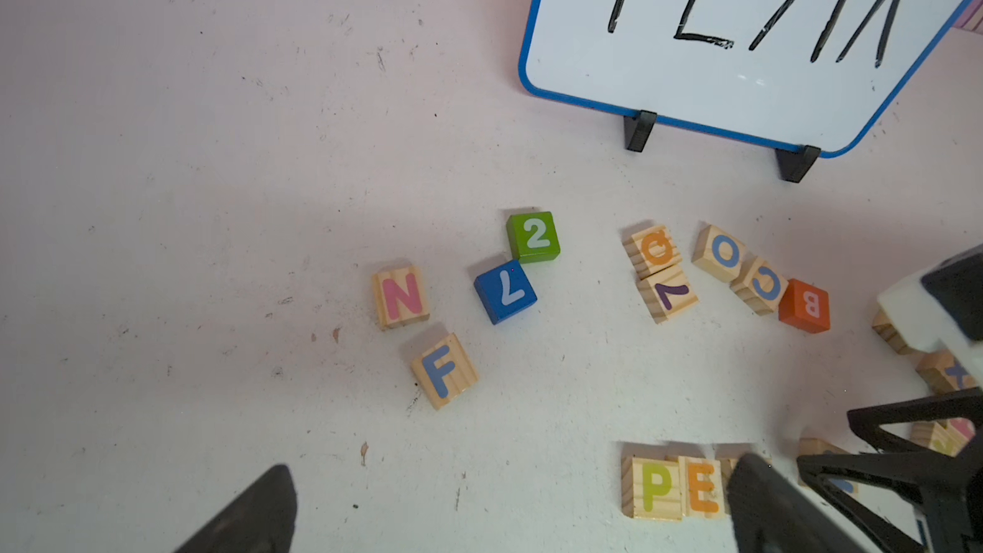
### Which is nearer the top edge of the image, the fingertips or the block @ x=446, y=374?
the block @ x=446, y=374

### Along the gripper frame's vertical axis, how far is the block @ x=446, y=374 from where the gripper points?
down: 7.5 centimeters

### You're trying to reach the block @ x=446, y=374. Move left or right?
left

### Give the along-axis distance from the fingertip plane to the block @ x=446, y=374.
11.8 centimeters

